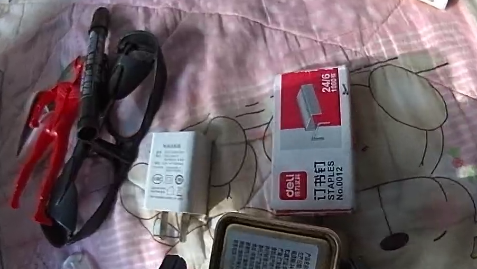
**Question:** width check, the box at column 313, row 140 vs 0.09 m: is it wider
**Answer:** no

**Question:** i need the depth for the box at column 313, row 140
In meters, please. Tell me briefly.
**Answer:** Depth: 0.147 m.

